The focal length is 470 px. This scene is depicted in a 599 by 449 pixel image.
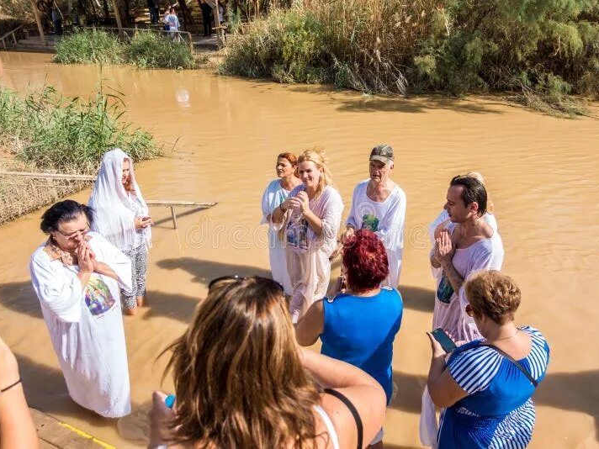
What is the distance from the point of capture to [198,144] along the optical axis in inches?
362

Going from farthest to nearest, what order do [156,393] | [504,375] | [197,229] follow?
1. [197,229]
2. [504,375]
3. [156,393]

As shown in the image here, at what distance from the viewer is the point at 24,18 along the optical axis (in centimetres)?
2688

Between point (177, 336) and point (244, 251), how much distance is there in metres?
1.62

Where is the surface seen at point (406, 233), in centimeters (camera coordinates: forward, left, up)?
(578, -132, -11)

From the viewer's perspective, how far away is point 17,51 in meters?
23.3

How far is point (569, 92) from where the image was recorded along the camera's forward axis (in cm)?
1133

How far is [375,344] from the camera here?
7.37 ft

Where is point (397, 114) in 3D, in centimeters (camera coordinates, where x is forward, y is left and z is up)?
(1043, -218, 243)

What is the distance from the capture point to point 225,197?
6.91 metres

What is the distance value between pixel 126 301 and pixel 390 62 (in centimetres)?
988

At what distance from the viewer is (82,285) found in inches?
107

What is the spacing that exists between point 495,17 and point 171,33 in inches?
454

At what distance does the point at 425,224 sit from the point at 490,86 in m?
7.86

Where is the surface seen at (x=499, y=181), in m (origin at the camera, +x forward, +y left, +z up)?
(7.07, -3.03, 0.66)

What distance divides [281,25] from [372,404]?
13469 millimetres

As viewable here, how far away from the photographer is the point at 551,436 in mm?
3013

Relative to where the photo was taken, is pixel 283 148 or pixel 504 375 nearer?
pixel 504 375

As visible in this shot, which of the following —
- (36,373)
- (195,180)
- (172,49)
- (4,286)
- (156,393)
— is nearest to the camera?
(156,393)

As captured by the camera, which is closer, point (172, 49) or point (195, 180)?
point (195, 180)

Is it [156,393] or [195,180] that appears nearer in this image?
[156,393]

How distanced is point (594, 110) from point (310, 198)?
9.45 m

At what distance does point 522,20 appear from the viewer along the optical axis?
32.6 feet
